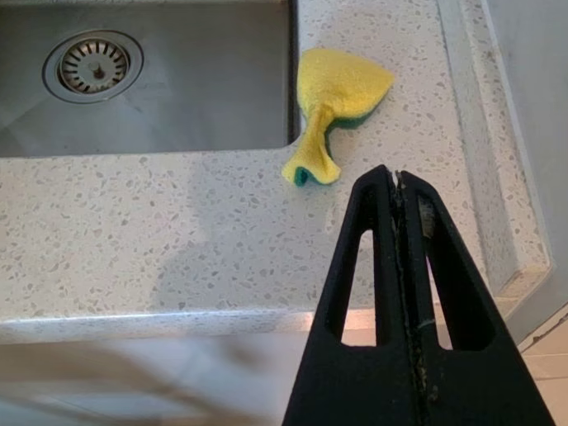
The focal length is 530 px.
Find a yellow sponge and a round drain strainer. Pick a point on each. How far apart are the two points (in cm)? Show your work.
Yellow sponge: at (343, 82), depth: about 29.5 cm
Round drain strainer: at (94, 64), depth: about 61.9 cm
Difference across the image: about 30.8 cm
Depth difference = 61.9 - 29.5 = 32.4 cm
Distance = sqrt(difference across the image^2 + depth difference^2) = sqrt(30.8^2 + 32.4^2) = 44.7 cm
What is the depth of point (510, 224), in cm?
23.2
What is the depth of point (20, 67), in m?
0.614
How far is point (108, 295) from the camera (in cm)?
24.8
